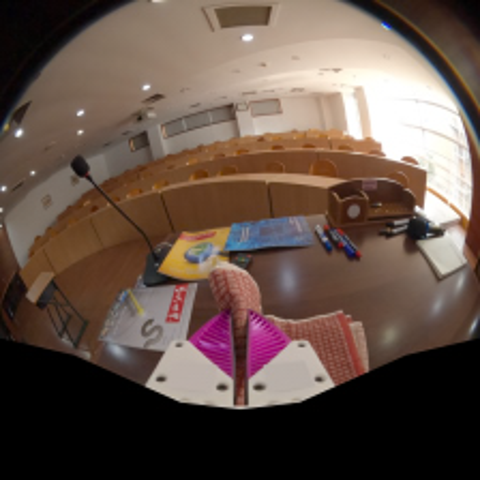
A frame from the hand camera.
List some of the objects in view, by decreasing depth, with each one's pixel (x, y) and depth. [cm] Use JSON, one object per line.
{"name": "wooden chair", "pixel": [159, 185], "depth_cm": 350.8}
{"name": "wooden chair", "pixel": [198, 174], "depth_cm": 315.4}
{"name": "wooden chair", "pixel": [230, 170], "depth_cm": 289.1}
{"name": "wooden chair", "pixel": [273, 168], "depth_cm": 252.1}
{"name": "wooden chair", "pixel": [326, 168], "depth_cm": 226.6}
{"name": "blue booklet", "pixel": [288, 230], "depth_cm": 62.6}
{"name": "yellow booklet", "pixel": [193, 256], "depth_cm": 59.7}
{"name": "black gooseneck microphone", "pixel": [151, 271], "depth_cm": 53.9}
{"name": "wooden desk organizer", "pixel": [361, 200], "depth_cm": 52.7}
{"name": "marker pen", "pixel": [335, 236], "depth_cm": 52.2}

